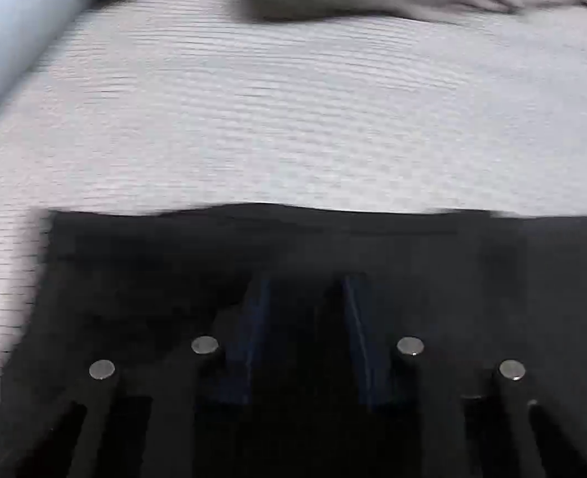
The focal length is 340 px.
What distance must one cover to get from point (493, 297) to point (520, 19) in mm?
303

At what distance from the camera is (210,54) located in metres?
0.245

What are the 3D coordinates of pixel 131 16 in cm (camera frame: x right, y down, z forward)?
(-19.7, -25.5, 30.6)

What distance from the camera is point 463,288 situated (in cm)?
12.9

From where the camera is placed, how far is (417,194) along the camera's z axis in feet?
0.512

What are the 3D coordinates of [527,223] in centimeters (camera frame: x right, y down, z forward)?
(11.8, -0.4, 14.2)

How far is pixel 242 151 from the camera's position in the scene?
0.185 m

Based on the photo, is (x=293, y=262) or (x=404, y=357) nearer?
(x=404, y=357)

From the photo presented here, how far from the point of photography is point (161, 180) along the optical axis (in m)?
0.185

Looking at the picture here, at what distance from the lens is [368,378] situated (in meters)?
0.079

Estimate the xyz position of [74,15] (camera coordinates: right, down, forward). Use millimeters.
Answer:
(-285, -271, 296)

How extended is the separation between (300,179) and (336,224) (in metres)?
0.035

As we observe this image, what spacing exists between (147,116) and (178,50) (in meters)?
0.089

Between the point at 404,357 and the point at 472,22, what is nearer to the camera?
the point at 404,357

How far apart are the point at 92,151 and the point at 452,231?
236 mm

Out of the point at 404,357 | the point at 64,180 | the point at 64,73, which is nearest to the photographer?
the point at 404,357

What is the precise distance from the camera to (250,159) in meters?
0.181

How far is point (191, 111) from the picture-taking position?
8.30 inches

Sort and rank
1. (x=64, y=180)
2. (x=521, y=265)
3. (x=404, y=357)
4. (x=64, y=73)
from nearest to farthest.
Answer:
(x=404, y=357) < (x=521, y=265) < (x=64, y=180) < (x=64, y=73)

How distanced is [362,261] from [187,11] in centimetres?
32.6

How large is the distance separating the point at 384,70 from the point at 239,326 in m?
0.195

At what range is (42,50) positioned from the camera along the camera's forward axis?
0.909ft

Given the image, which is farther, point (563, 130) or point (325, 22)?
point (325, 22)
